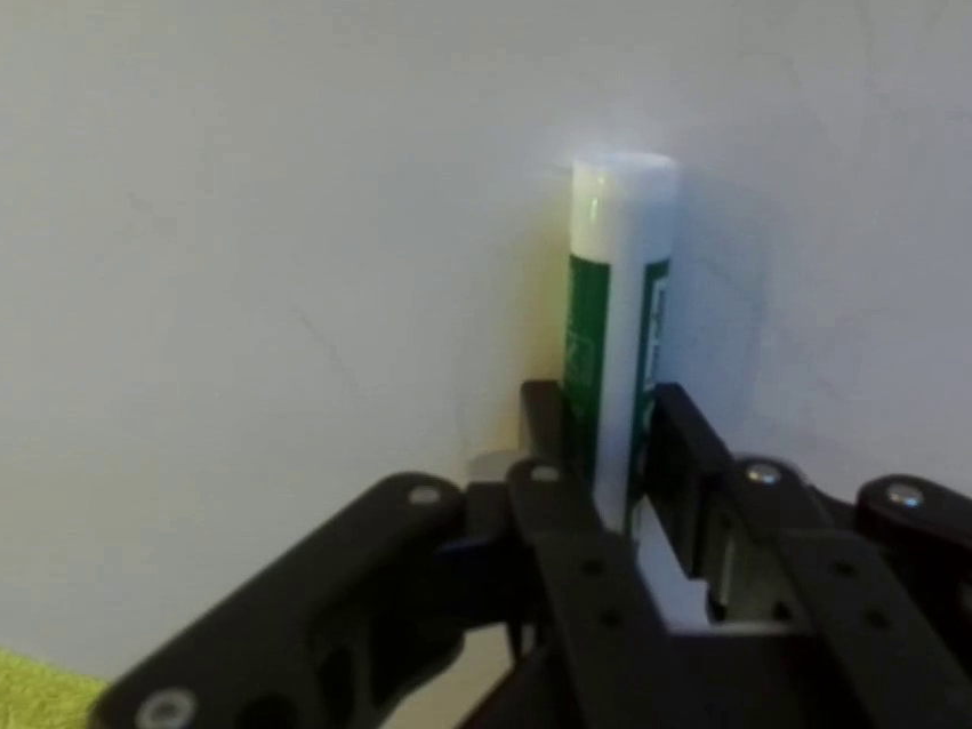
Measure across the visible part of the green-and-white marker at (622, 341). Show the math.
Physical span ≈ 1.7 cm
Endpoints: (566, 339), (660, 344)
Span in pixels = sqrt((660 - 566)^2 + (344 - 339)^2) = 94 px
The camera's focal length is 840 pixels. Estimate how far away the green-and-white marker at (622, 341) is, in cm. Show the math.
Depth = focal length * physical span / span in pixels = 840 * 1.7 / 94 = 15.2 cm
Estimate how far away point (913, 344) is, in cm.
16.4
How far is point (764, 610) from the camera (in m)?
0.107
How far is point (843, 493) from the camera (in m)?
0.176
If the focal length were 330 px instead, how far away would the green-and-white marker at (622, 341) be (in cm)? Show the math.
Depth = focal length * physical span / span in pixels = 330 * 1.7 / 94 = 6.0 cm
